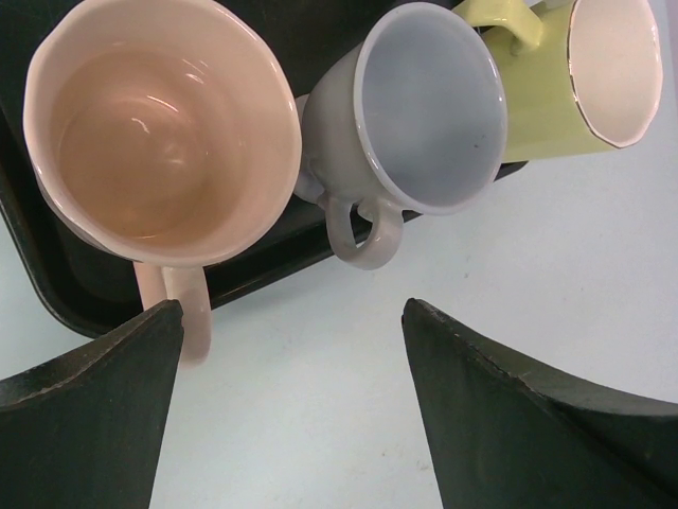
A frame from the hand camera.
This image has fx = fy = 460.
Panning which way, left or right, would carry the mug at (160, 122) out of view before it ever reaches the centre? right
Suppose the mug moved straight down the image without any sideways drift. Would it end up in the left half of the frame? yes
